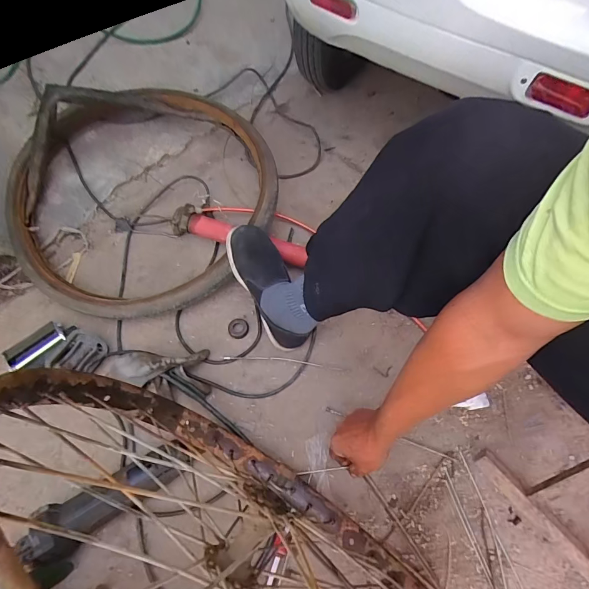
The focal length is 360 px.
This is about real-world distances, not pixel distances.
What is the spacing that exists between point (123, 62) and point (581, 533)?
137.4 centimetres

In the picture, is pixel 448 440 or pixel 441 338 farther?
pixel 448 440

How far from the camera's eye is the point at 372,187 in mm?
376

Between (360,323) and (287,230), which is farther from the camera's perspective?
(287,230)

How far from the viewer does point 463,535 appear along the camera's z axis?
57.1 cm

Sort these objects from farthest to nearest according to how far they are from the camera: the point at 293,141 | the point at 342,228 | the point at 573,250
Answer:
the point at 293,141
the point at 342,228
the point at 573,250

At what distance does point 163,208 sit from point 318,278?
0.547 metres

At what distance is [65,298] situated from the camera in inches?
27.57

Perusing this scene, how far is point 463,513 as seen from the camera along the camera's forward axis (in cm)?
58.5

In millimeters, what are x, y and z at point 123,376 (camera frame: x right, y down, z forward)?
(-308, 148, 639)

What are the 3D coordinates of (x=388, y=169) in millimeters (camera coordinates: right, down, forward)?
(89, -117, 337)

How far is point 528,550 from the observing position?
566mm

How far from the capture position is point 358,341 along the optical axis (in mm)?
712

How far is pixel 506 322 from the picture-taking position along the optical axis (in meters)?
0.305

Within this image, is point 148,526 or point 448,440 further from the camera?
point 448,440

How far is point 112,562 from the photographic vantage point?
55.1 cm

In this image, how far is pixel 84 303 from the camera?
69.1 centimetres

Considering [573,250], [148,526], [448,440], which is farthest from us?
[448,440]

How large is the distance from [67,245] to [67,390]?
1.717 feet

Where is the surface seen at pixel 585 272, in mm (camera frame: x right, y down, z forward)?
(193, -15, 237)

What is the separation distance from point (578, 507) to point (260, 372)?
58.6cm

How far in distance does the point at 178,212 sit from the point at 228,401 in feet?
1.363

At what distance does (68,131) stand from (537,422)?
3.867 feet
